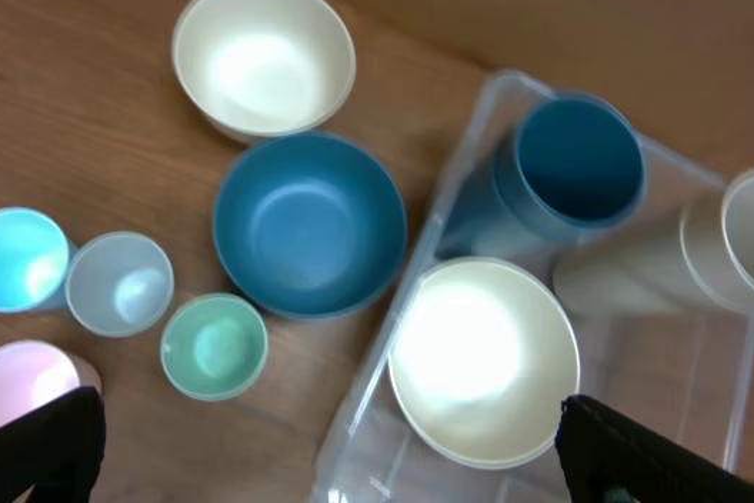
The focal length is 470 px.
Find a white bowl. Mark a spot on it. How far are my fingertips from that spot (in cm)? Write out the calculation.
Where the fingertips would meet: at (331, 411), depth ≈ 9.5 cm
White bowl: at (263, 45), depth ≈ 49.9 cm
Forward = object depth - fingertip depth = 49.9 - 9.5 = 40.4 cm
Right of the fingertips ≈ -7.7 cm
Down from the fingertips ≈ -25.2 cm
Straight-line distance = √(forward² + right² + down²) = √(40.4² + (-7.7)² + (-25.2)²) = 48.2 cm
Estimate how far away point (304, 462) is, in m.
0.414
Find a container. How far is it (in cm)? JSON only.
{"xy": [666, 365], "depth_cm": 49.4}
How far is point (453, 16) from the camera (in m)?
0.492
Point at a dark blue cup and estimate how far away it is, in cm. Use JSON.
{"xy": [557, 187], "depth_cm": 35.6}
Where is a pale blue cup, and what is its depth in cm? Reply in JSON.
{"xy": [14, 247], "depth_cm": 38.3}
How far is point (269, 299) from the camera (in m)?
0.415
